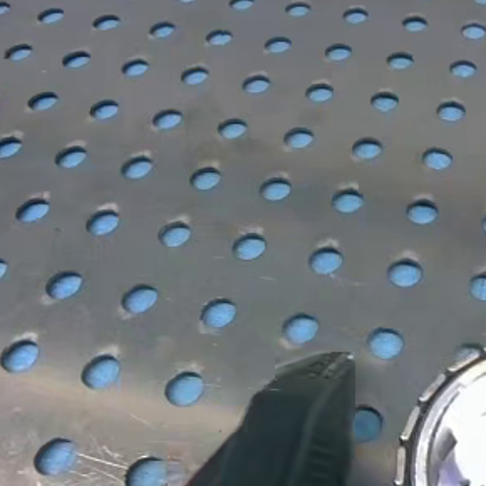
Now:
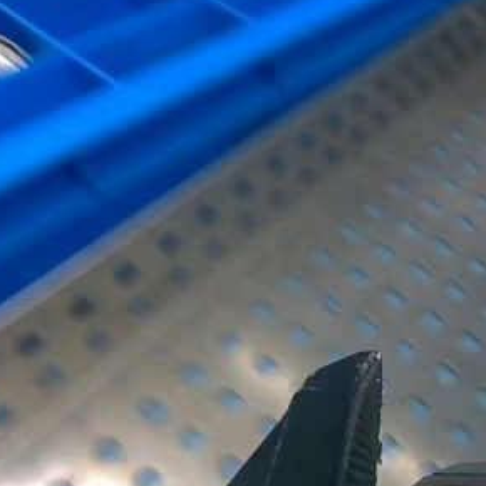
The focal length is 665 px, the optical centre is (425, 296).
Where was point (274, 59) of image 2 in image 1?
out of view
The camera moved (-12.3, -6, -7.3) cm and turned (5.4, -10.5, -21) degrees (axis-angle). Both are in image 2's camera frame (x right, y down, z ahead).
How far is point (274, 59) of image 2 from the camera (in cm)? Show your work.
Match in image 1: out of view, so can't triangulate
Estimated depth ≈ 23.8 cm
